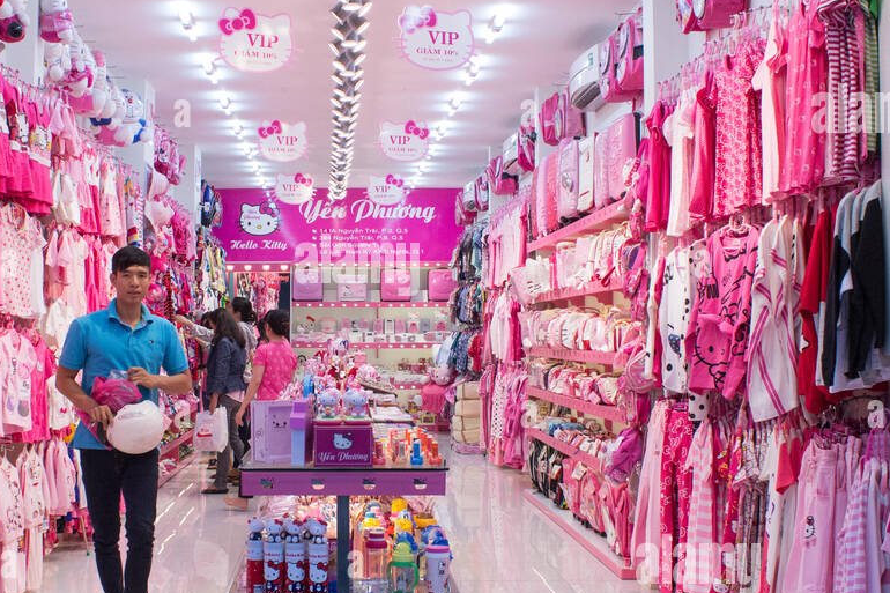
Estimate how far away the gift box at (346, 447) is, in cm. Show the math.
Opposite edges: (312, 444), (373, 444)
Physical size ≈ 19.0 cm
Apparent size = 373 - 312 = 61 px
Focal length ≈ 950 px
Depth = focal length × physical size / apparent size = 950 × 19.0 / 61 = 295.9 cm
